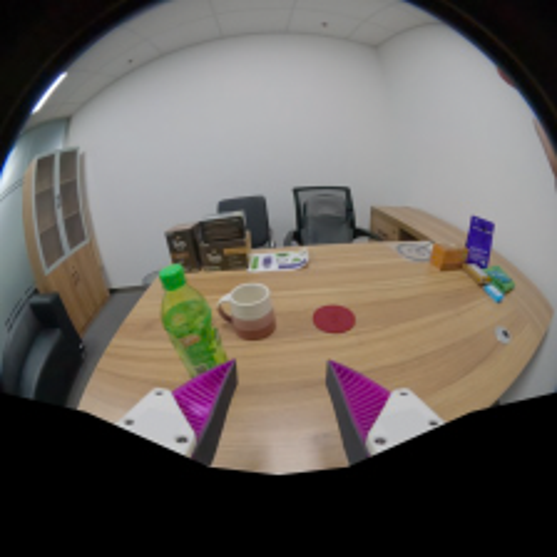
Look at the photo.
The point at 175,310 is 16.1 centimetres above the tabletop.
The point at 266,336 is 0.0 centimetres above the tabletop.
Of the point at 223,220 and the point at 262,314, the point at 262,314 is lower.
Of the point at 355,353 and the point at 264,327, the point at 355,353 is lower.
